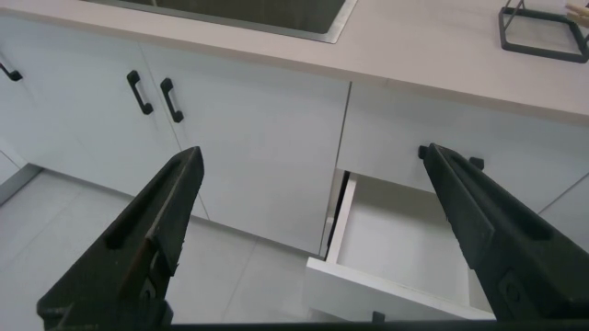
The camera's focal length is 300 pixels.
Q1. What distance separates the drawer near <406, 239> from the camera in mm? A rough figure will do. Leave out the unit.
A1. 705

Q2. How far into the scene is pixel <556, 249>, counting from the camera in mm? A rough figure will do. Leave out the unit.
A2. 74

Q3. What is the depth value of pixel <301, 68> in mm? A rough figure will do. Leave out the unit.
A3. 428

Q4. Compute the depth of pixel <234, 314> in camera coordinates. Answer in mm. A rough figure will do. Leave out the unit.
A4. 911

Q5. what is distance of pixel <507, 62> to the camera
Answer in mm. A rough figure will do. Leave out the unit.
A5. 444

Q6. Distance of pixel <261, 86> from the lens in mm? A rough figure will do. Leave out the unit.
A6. 500

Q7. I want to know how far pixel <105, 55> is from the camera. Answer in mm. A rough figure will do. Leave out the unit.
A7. 559

